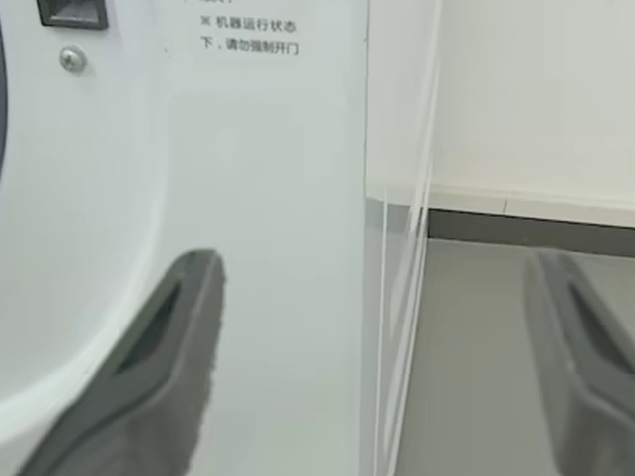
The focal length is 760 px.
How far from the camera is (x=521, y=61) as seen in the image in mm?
816

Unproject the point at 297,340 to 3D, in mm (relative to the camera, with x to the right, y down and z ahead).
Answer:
(-8, 39, 287)

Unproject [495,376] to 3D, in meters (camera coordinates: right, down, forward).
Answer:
(0.181, 0.141, 0.761)

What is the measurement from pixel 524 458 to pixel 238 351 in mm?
462

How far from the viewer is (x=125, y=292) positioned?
302 mm

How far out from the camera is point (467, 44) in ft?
2.697

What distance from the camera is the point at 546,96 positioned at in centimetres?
83.1

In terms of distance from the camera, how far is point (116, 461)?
0.077 metres

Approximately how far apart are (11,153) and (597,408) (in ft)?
0.857

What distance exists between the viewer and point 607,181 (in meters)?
0.864

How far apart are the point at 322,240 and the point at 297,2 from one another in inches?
3.22

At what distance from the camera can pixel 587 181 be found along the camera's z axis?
0.873 metres

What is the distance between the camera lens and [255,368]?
0.300 meters

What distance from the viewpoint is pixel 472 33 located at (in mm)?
814

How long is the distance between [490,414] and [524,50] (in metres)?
0.391

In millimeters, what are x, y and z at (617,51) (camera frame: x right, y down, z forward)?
(319, -199, 784)

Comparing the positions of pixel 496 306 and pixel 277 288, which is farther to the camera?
pixel 496 306

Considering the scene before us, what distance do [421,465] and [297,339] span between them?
0.431 metres

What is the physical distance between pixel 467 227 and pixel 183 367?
88.3cm
